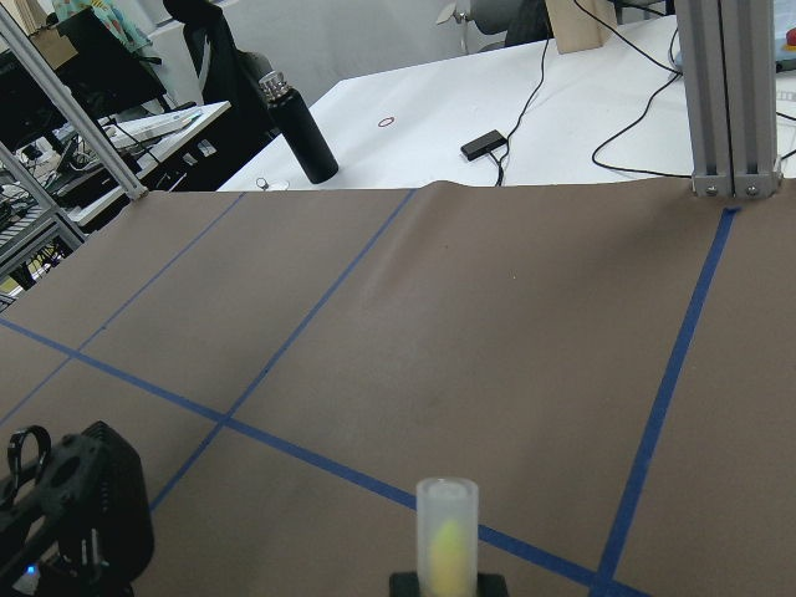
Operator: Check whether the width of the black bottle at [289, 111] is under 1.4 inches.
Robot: Nope
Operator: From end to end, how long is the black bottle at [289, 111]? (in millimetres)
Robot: 229 millimetres
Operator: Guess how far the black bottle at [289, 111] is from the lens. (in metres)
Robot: 1.120 metres
